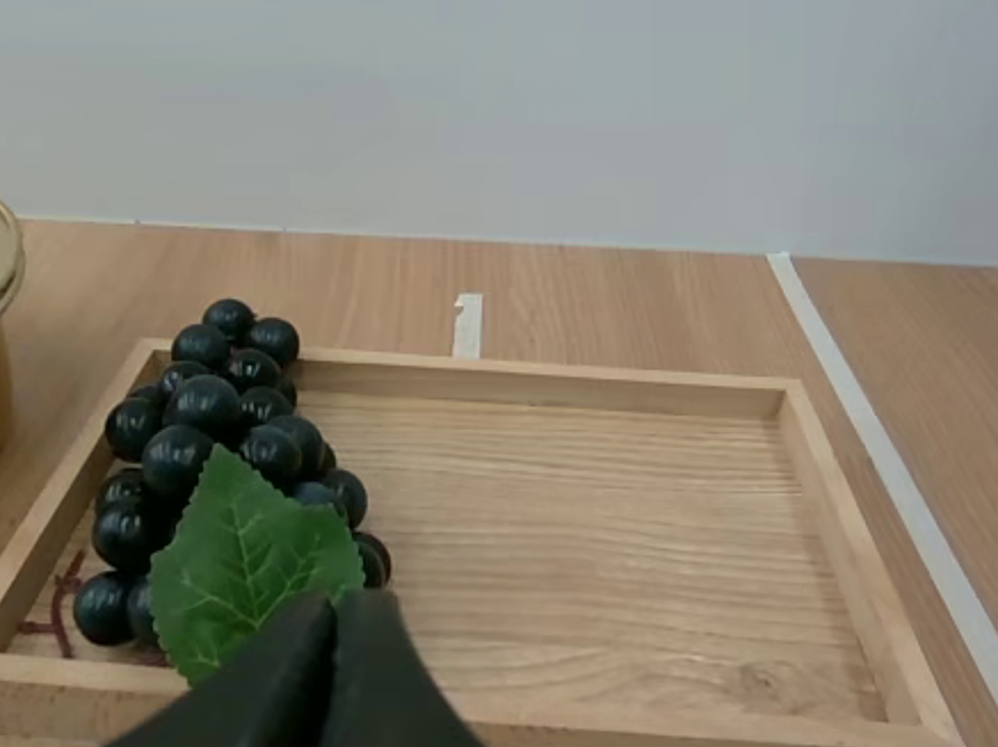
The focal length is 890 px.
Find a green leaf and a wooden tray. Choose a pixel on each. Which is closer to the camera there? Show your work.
Green leaf: at (250, 549), depth ≈ 22.3 cm
Wooden tray: at (647, 590), depth ≈ 27.4 cm
Compare the depths: 22.3 < 27.4
Answer: green leaf
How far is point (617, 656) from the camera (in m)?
0.254
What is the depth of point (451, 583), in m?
0.274
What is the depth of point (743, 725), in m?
0.219
